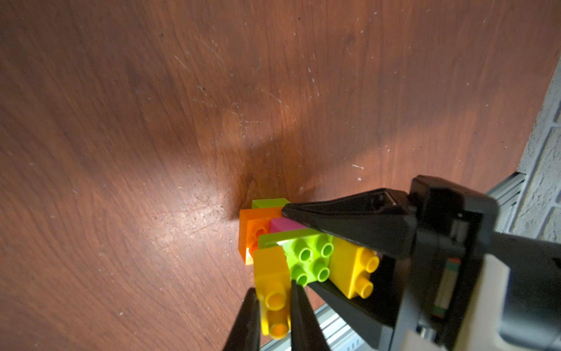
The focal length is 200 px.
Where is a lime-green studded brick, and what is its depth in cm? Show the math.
Location: (267, 202)
Opposite edges: (252, 204), (289, 202)
Span in the image = √((289 − 252)² + (204 − 202)²) = 37 px
True span ≈ 3.2 cm
Distance = focal length × true span / span in the image = 200 × 3.2 / 37 = 17.3 cm
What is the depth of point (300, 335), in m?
0.064
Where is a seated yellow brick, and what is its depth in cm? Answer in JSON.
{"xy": [355, 261], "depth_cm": 12.4}
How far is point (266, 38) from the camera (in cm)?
13.2
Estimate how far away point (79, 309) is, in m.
0.146
